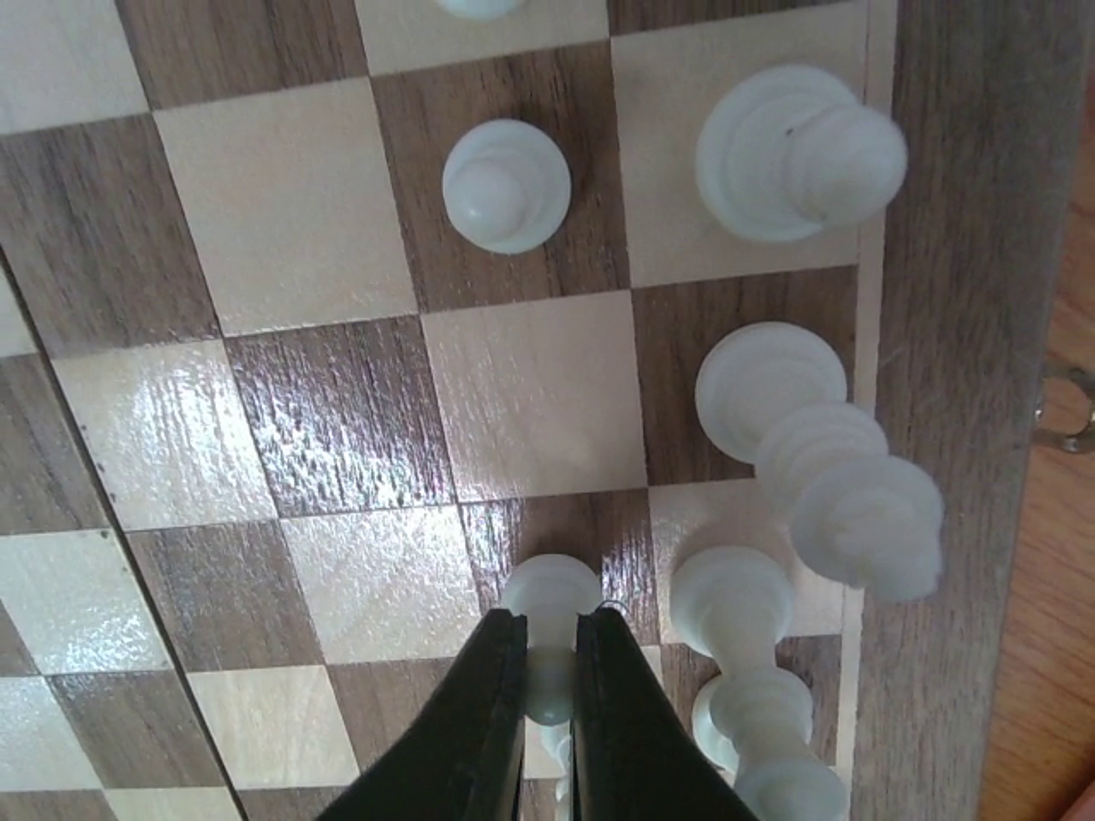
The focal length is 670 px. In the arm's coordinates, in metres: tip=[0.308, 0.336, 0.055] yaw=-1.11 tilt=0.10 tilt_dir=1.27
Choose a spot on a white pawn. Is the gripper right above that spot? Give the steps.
White pawn: pixel (553, 589)
Going straight down, the gripper lands at: (555, 646)
Gap right in the picture: about 0.000 m
Gap up in the picture: about 0.006 m
Picture right, in the arm's axes = (cos(yaw), sin(yaw)) = (cos(-1.11), sin(-1.11)) = (0.445, -0.896)
Picture up, in the arm's axes = (-sin(yaw), cos(yaw)) = (0.896, 0.445)
Move = gap right * picture right + gap up * picture up = 0.000 * (0.445, -0.896) + 0.006 * (0.896, 0.445) = (0.005, 0.003) m
Goal = tip + move = (0.308, 0.336) + (0.005, 0.003) = (0.313, 0.339) m
Distance to move = sqrt(0.005^2 + 0.003^2) = 0.006 m
Lined up (within 0.02 m)? 0.006 < 0.02, so yes
